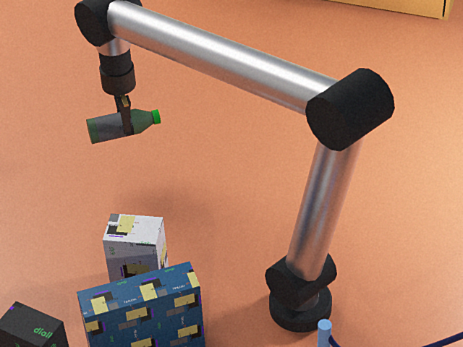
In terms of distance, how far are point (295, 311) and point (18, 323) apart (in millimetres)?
490

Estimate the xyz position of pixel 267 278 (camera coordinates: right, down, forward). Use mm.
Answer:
(64, 187, 1834)

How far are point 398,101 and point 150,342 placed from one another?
883 mm

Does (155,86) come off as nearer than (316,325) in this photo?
No

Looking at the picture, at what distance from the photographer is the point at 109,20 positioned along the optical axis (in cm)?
183.3

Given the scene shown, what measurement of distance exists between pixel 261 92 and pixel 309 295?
0.415 meters

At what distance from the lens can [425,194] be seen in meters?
2.107

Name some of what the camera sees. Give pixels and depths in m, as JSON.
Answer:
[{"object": "bottle", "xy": [116, 126], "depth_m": 2.045}]

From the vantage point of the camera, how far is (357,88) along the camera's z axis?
1.449 m

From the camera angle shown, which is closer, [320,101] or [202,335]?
[320,101]

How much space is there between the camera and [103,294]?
5.612 ft

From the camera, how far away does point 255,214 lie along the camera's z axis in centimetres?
208.2

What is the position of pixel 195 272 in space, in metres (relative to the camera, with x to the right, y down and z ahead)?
(-0.069, 0.191, 1.973)

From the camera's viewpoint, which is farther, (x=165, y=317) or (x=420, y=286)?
(x=420, y=286)

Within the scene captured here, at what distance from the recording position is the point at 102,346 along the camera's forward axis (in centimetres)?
173.8

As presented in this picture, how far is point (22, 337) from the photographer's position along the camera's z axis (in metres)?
1.775

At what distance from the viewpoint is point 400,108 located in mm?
2306

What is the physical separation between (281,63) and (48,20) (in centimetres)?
119.7
